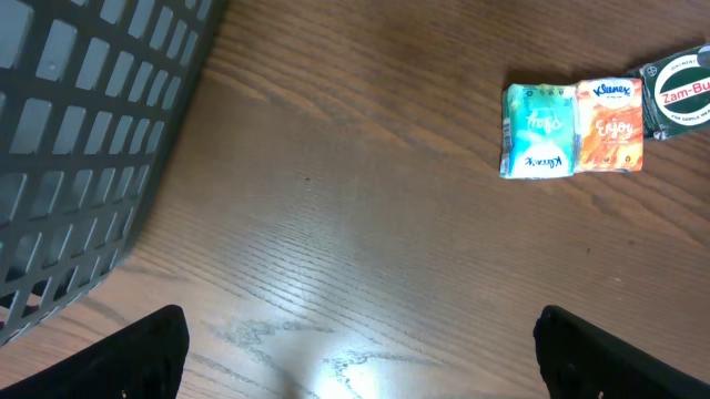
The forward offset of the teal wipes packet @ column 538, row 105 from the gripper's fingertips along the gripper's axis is 21.5 centimeters.
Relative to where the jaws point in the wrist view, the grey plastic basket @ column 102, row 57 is 5.8 centimeters up.
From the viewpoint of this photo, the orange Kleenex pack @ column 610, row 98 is 28.0 centimeters away.
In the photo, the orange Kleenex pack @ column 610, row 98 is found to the right of the gripper.
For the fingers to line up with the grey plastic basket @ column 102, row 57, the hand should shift 13.1 centimeters to the left.
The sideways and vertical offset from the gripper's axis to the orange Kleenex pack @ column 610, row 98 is 19.8 centimeters to the right and 2.1 centimeters up.
